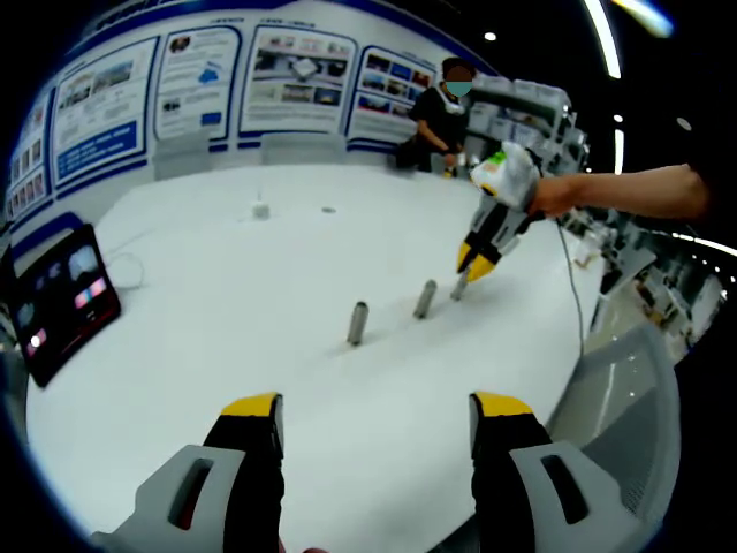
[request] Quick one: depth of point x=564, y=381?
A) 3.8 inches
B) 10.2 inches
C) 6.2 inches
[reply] B
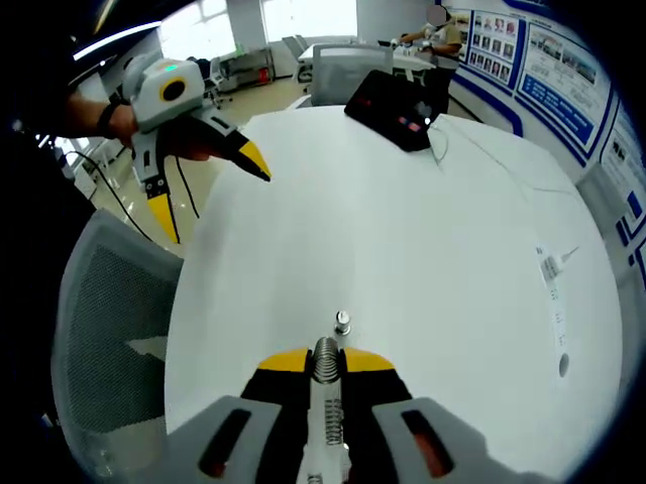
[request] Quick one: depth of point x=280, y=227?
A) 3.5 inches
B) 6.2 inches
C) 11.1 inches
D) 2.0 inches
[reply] C
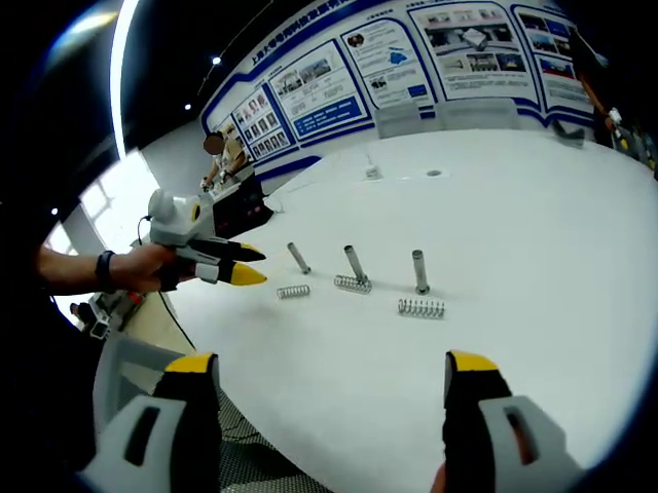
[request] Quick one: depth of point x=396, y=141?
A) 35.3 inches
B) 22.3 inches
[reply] A
